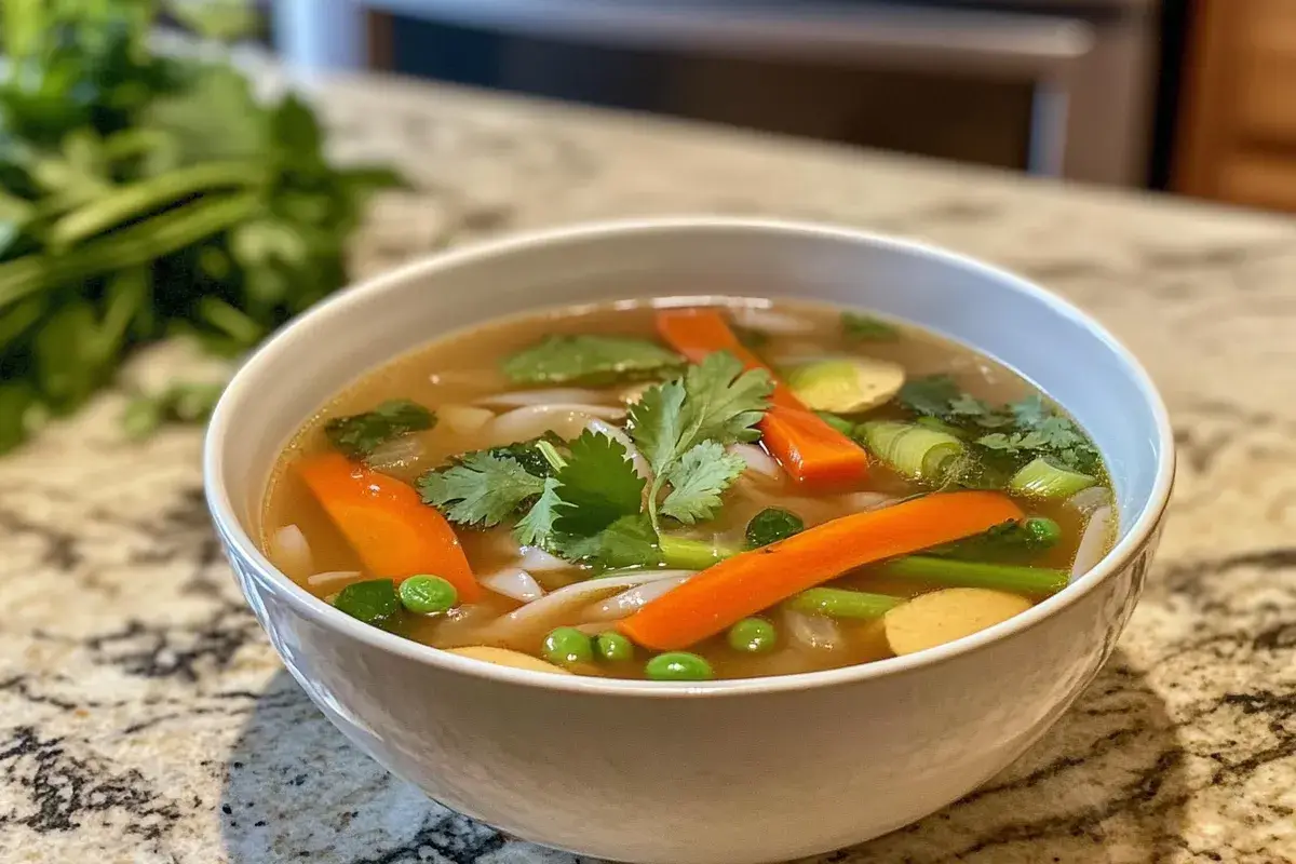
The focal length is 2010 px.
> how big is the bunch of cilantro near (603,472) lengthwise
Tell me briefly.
The real-world length of the bunch of cilantro near (603,472) comes to approximately 5.7 centimeters.
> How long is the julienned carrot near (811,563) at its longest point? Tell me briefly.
The span of the julienned carrot near (811,563) along its longest direction is 6.5 centimeters.
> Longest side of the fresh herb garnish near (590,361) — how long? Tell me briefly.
At its longest, the fresh herb garnish near (590,361) measures roughly 3.6 centimeters.
